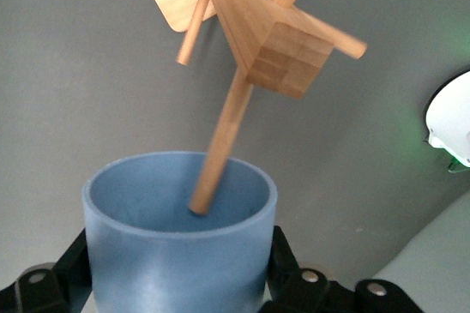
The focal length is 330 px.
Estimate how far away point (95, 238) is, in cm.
11.2
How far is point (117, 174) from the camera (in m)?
0.154
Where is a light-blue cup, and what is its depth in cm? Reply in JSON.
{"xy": [173, 269], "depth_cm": 9.9}
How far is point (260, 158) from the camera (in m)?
0.613
